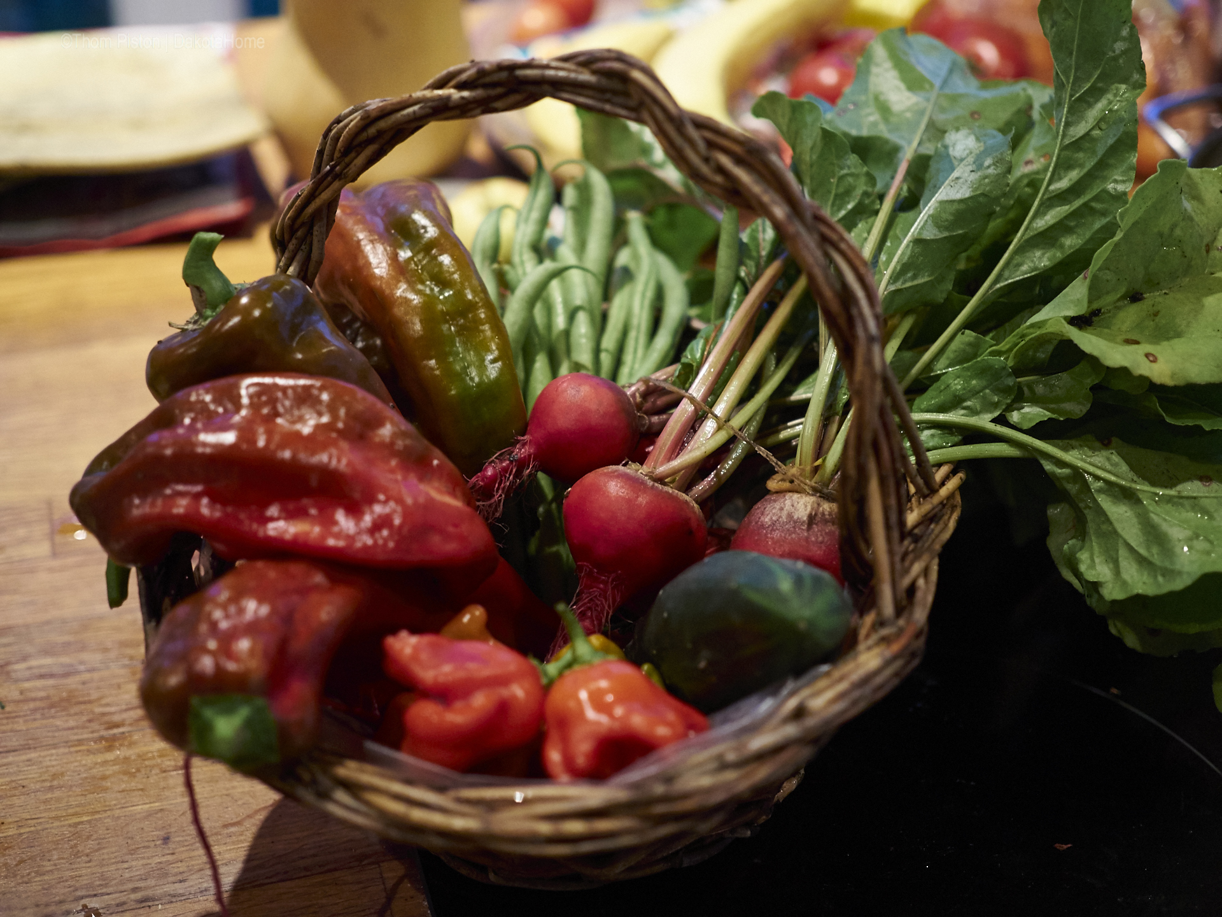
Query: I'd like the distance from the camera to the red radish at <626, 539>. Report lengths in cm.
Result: roughly 45.4cm
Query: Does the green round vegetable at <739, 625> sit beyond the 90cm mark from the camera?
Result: no
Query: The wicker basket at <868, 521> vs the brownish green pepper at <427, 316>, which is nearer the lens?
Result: the wicker basket
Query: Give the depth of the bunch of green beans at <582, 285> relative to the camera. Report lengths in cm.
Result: roughly 59.1cm
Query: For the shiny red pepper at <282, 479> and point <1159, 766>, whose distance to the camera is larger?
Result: point <1159, 766>
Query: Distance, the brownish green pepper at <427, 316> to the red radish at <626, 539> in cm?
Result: roughly 12.5cm
